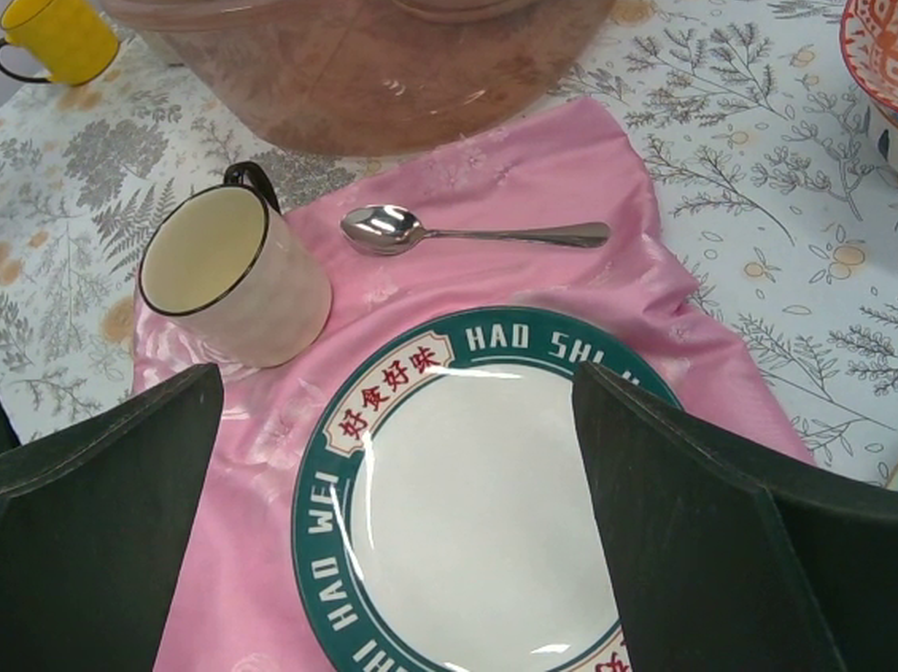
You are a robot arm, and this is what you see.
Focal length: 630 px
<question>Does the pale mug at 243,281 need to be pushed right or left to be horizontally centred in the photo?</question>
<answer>right</answer>
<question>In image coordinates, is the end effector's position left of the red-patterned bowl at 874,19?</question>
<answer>yep</answer>
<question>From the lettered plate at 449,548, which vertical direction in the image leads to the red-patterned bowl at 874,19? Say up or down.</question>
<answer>up</answer>
